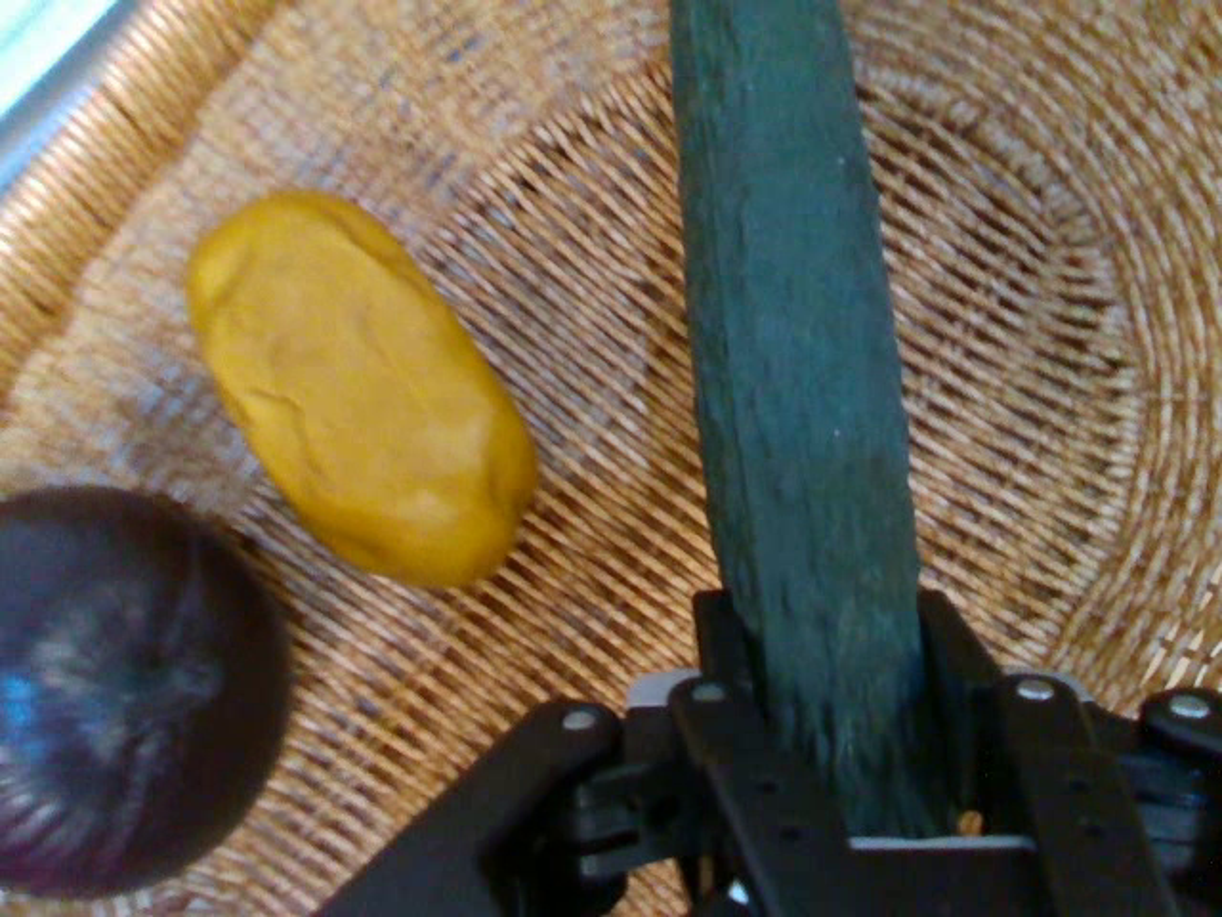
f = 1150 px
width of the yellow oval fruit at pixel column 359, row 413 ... 4.8 cm.
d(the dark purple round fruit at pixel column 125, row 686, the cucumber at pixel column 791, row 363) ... 13.8 cm.
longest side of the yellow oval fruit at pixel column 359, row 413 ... 9.1 cm.
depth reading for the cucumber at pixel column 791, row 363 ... 16.1 cm.
